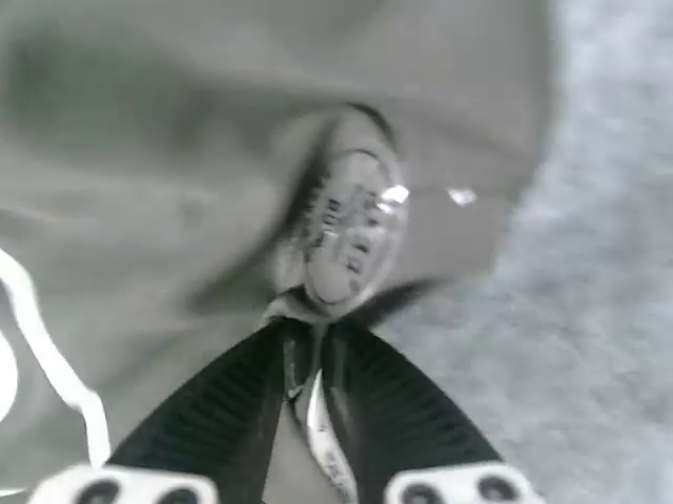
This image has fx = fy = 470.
In this picture, how far from the camera is the surface at 313,362 in inches? Leave out the unit.
5.0
Could you estimate how far the surface at 556,244 is from the camera in inches? Leave out the unit.
4.6
depth of the surface at 145,438
[inches] Leave out the unit.
3.3
